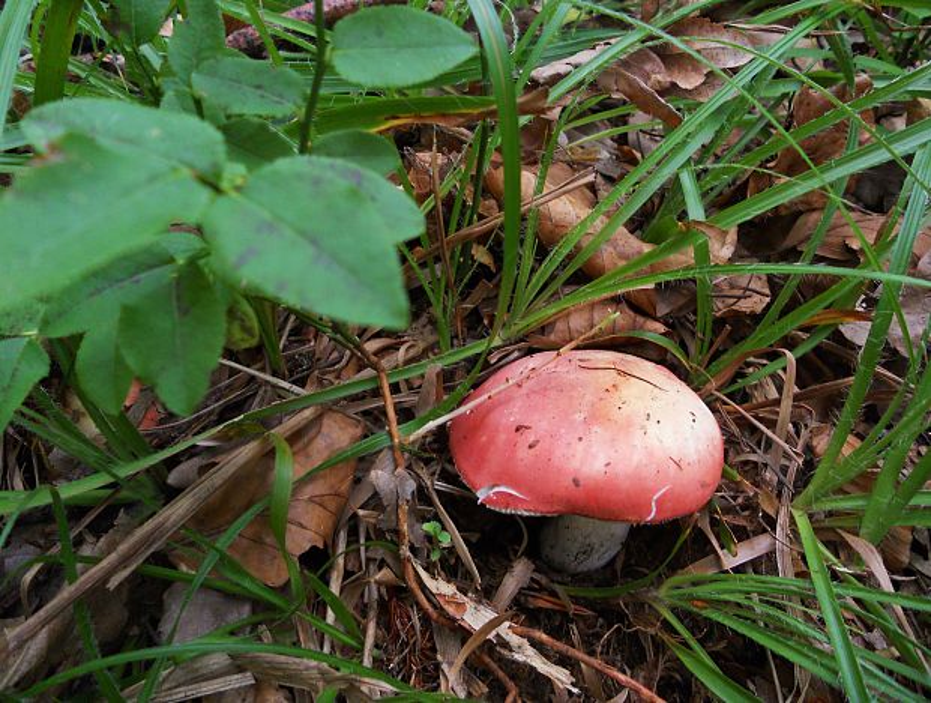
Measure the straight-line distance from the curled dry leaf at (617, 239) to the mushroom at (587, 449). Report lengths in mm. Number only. 112
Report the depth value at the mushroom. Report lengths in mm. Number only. 276
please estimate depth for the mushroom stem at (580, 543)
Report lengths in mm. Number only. 327
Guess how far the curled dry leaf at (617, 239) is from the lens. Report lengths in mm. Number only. 364
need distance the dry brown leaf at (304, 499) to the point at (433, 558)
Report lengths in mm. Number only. 42
